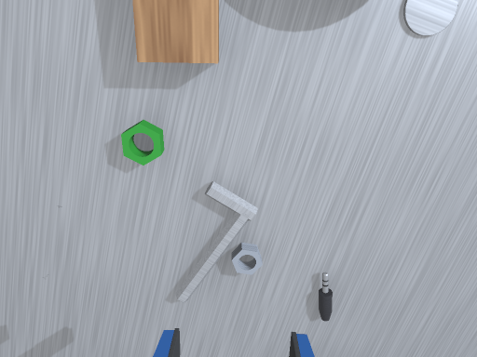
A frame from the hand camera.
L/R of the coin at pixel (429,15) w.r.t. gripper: right
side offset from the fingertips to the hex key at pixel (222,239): 0.01 m to the left
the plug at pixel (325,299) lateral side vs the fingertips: right
